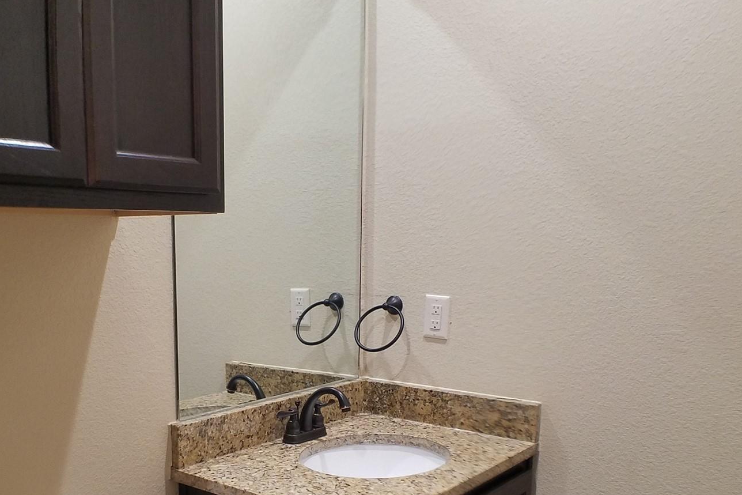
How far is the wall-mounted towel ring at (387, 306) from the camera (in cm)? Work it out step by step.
Endpoints: (389, 296), (388, 348)
True span ≈ 14.6 cm
Apparent span = √((389 − 388)² + (348 − 296)²) = 52 px
Focal length ≈ 890 px
Depth = focal length × true span ÷ apparent span = 890 × 14.6 ÷ 52 = 249.9 cm
